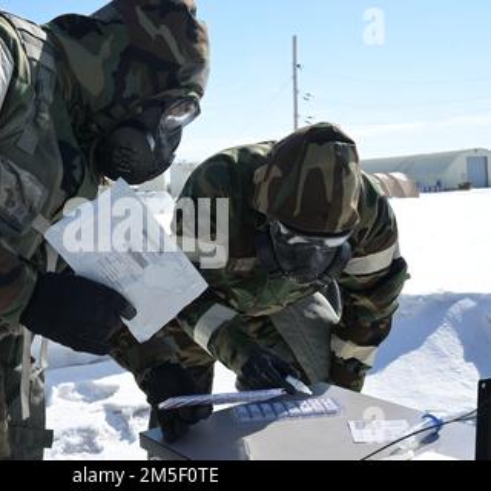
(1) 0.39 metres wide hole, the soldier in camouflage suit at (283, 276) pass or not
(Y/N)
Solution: N
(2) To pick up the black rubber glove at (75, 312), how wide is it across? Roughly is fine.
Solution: about 0.1 metres
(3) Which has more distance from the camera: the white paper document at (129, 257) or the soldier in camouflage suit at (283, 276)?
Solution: the soldier in camouflage suit
